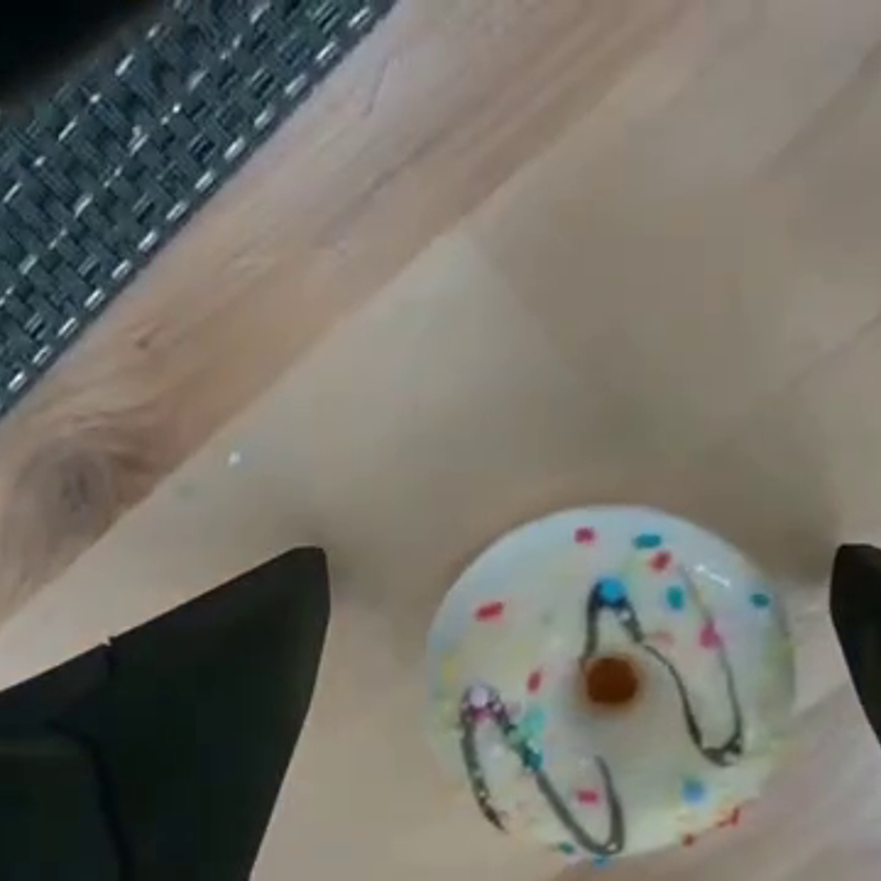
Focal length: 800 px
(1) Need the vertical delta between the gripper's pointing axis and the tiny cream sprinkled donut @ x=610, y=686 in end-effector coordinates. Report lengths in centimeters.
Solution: Down by 0.7 cm.
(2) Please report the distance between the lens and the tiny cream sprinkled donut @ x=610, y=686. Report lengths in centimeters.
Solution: 9.9 cm.
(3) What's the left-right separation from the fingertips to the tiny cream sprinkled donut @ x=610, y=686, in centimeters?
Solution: Right by 0.2 cm.
